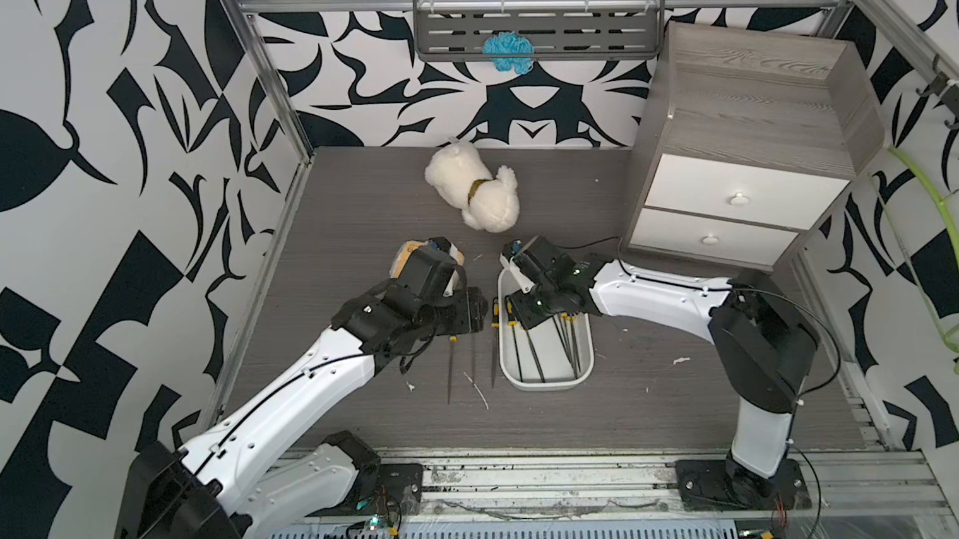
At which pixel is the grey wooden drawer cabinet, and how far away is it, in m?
(744, 137), 0.811 m
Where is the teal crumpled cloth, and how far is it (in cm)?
(512, 43), 92.0 cm
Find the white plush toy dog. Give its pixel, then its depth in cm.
(489, 202), 101.7 cm
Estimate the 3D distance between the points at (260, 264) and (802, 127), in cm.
112.7
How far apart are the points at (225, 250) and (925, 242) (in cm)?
124.4
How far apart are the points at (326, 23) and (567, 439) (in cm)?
92.9
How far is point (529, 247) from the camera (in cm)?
71.1
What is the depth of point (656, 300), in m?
0.574
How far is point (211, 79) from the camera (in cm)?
89.1
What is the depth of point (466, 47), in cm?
96.7
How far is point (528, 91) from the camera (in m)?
1.140
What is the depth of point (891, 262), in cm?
85.1
